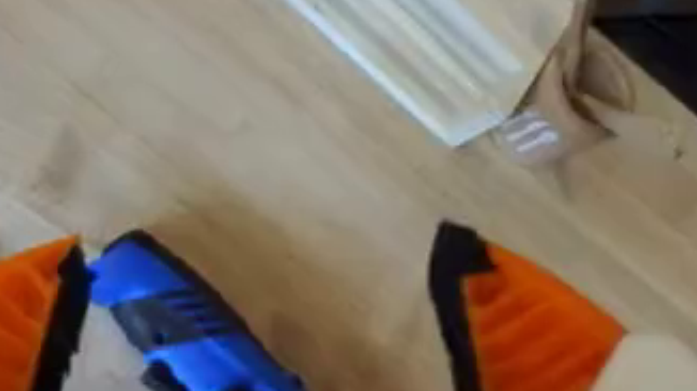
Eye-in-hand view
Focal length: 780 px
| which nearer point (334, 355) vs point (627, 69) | Point (334, 355). |
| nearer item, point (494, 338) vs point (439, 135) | Point (494, 338). |
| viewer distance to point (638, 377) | 14 cm. |
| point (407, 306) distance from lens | 45 cm. |
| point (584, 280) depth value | 51 cm. |
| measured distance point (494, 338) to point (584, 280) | 38 cm. |
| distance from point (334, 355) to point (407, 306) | 6 cm. |
